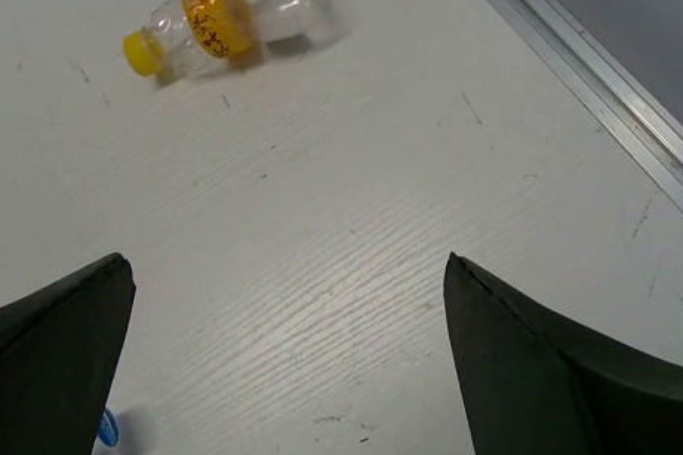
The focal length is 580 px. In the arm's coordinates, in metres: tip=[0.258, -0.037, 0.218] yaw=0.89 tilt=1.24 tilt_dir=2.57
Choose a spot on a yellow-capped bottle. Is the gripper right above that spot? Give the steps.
Yellow-capped bottle: pixel (225, 17)
Going straight down, the gripper lands at: (402, 347)
Offset right in the picture ≈ -0.100 m
Offset up in the picture ≈ 0.209 m
Picture right, in the arm's axes = (cos(yaw), sin(yaw)) = (cos(0.89), sin(0.89)) = (0.629, 0.777)
Picture up, in the arm's axes = (-sin(yaw), cos(yaw)) = (-0.777, 0.629)
Move = offset right · picture right + offset up · picture up = -0.100 · (0.629, 0.777) + 0.209 · (-0.777, 0.629) = (-0.225, 0.054) m
Goal = tip + move = (0.258, -0.037) + (-0.225, 0.054) = (0.033, 0.017) m
Length of the move = √((-0.225)² + 0.054²) = 0.231 m
Lined up (within 0.02 m)? 0.231 ≥ 0.02, so no
